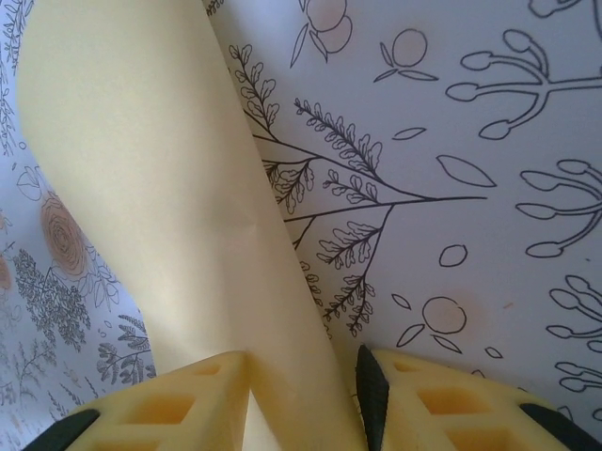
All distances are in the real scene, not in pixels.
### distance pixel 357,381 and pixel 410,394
The real-world distance between pixel 357,381 and pixel 410,394 is approximately 3.2 cm.

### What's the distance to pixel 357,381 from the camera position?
From where the picture was taken, pixel 357,381 is about 9.7 cm away.

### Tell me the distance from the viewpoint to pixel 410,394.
The camera sees pixel 410,394 at a depth of 6.7 cm.

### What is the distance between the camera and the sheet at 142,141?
By my estimate, the sheet at 142,141 is 10.4 cm from the camera.

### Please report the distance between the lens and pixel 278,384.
The camera sees pixel 278,384 at a depth of 9.3 cm.

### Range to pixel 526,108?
In this image, the depth of pixel 526,108 is roughly 6.1 cm.

